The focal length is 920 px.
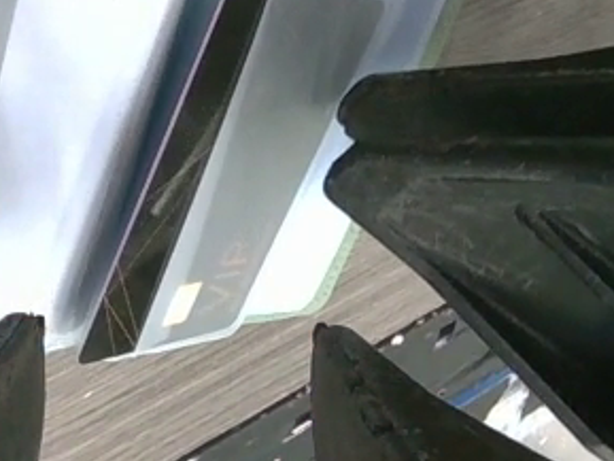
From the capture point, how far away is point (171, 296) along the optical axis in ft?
0.63

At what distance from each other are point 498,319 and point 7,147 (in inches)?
3.90

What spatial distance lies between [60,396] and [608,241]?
4.92 inches

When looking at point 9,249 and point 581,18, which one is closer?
point 9,249

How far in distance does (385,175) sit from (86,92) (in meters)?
0.06

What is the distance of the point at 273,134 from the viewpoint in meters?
0.19

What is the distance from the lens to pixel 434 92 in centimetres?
19.2

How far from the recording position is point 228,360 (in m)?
0.25

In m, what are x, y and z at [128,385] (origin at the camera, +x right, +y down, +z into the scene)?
(-0.045, 0.039, 0.228)

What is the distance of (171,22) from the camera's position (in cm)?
15.7

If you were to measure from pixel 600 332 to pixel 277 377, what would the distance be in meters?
0.11

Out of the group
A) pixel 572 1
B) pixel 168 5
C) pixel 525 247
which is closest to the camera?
pixel 168 5

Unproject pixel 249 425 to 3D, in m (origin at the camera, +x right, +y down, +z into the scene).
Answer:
(-0.018, 0.059, 0.277)

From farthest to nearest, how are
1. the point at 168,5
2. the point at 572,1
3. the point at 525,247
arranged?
the point at 572,1 > the point at 525,247 > the point at 168,5

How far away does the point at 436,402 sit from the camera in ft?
0.35

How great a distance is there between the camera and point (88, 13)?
143 millimetres

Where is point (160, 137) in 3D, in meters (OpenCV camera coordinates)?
(-0.027, -0.017, 0.166)

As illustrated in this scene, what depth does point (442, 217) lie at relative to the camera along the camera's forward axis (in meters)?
0.17

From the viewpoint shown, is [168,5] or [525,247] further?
[525,247]

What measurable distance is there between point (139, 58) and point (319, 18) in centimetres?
4.2

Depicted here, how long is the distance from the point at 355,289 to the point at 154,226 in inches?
4.27

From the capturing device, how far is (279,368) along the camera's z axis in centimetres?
27.0

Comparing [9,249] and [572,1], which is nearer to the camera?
[9,249]
